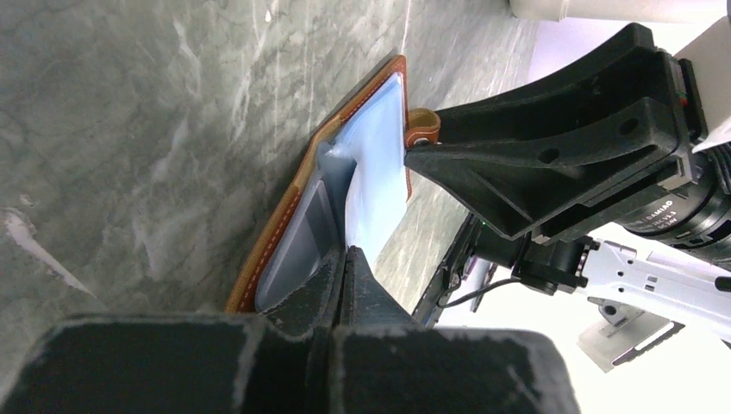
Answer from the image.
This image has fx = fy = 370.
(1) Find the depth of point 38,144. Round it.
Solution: around 7 cm
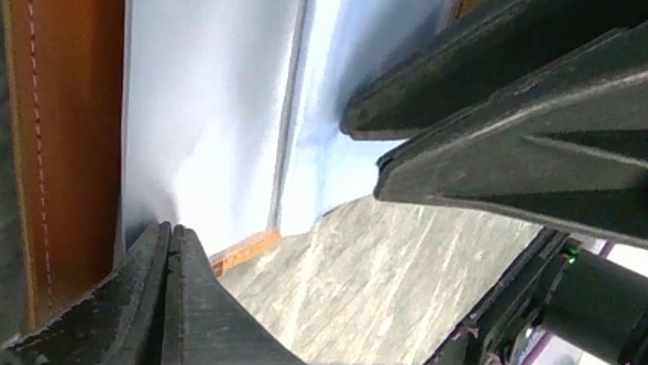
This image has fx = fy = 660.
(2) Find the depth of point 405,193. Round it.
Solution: around 17 cm
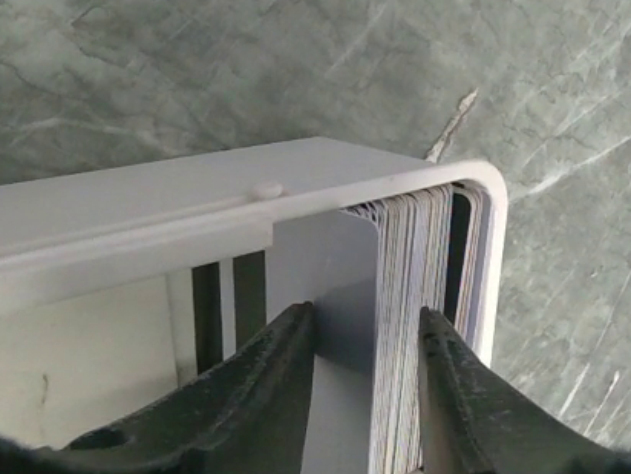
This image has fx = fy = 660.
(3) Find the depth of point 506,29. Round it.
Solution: around 23 cm
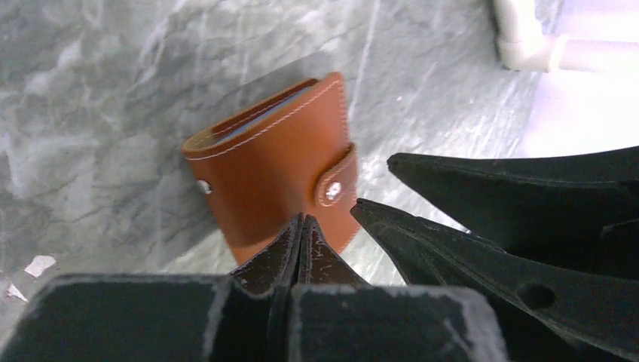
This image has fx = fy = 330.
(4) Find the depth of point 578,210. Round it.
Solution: around 12 cm
